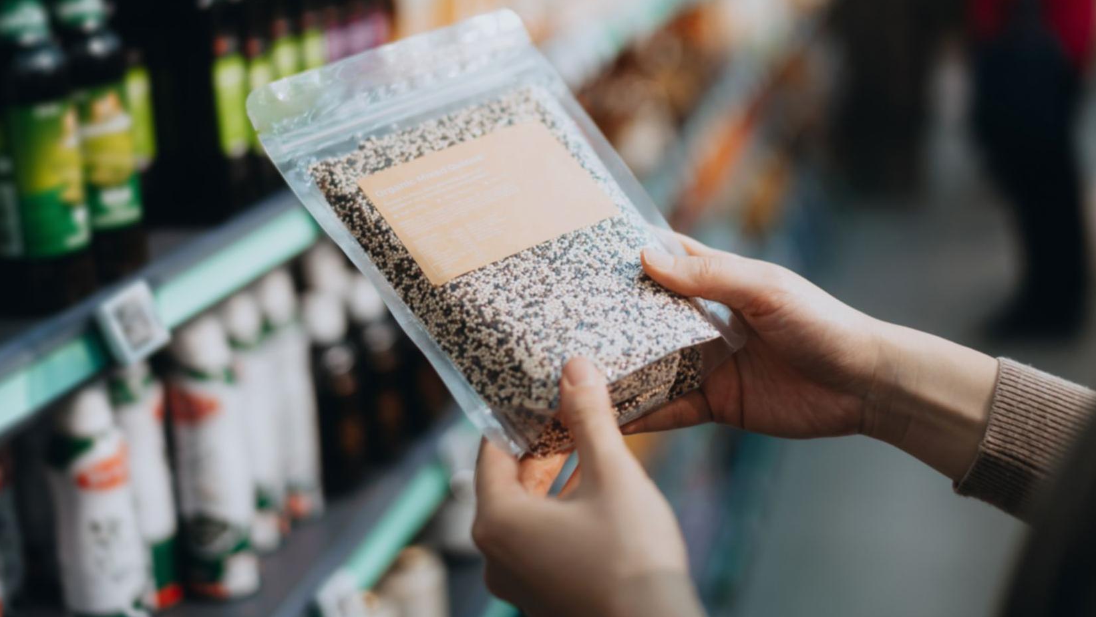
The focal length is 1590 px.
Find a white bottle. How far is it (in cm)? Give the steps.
Position in the image: (211, 464)
Edge pixels: (200, 317), (225, 596)
Span in pixels = √((225 − 200)² + (596 − 317)²) = 280 px
Physical span ≈ 24.6 cm
Depth = focal length × physical span ÷ span in pixels = 1590 × 24.6 ÷ 280 = 139.7 cm
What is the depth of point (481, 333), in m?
1.083
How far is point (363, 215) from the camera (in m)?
1.108
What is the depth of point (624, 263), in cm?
113.9
